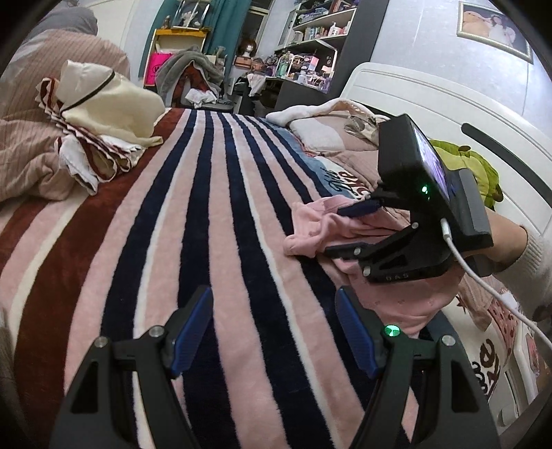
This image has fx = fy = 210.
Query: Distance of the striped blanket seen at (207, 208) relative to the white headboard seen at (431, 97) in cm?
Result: About 109.3 centimetres, straight-line.
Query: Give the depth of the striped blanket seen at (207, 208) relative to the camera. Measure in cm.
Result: That's 29.7 centimetres.
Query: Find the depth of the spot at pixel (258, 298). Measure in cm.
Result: 20.1 centimetres, roughly.
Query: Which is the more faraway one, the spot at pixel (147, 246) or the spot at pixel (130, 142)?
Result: The spot at pixel (130, 142) is the farther one.
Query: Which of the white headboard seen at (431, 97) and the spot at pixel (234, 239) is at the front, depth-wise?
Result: It's the spot at pixel (234, 239).
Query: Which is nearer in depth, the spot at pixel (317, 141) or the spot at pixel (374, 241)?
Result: Should be the spot at pixel (374, 241).
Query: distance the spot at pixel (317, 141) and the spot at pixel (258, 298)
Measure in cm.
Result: Straight line: 68.9 centimetres.
